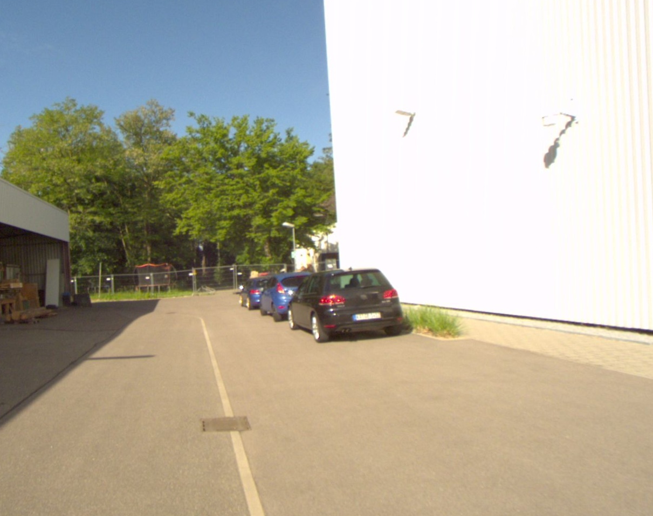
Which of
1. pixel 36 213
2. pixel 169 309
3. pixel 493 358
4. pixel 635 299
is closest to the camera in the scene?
pixel 493 358

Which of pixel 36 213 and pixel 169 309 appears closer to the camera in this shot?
pixel 36 213

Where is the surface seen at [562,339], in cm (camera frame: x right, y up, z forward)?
(392, -148, 1017)

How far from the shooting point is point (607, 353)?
8843 mm

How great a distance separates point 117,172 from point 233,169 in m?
12.3

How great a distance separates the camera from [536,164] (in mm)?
11500

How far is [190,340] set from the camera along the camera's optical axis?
12.5 m

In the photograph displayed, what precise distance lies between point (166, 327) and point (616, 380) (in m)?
11.9

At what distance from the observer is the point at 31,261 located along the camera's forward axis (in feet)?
85.0

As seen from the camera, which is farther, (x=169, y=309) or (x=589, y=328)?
(x=169, y=309)

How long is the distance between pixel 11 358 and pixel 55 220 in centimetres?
1713

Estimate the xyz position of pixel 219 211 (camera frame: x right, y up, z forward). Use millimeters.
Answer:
(-8684, 3674, 38042)

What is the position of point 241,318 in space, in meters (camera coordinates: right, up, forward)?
(-3.26, -2.22, 17.79)

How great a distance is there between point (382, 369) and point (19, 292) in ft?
60.1

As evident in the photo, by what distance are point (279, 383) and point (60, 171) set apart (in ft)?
109

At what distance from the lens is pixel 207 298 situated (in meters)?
29.5

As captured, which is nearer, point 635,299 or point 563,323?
point 635,299

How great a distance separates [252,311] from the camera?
20.3 metres

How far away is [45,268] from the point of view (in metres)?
26.1

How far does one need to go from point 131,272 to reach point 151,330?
30.3 meters

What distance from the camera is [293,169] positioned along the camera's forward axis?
41615 millimetres

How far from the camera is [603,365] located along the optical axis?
8089mm

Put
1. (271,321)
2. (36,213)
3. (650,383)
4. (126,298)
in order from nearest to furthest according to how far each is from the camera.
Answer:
(650,383) < (271,321) < (36,213) < (126,298)
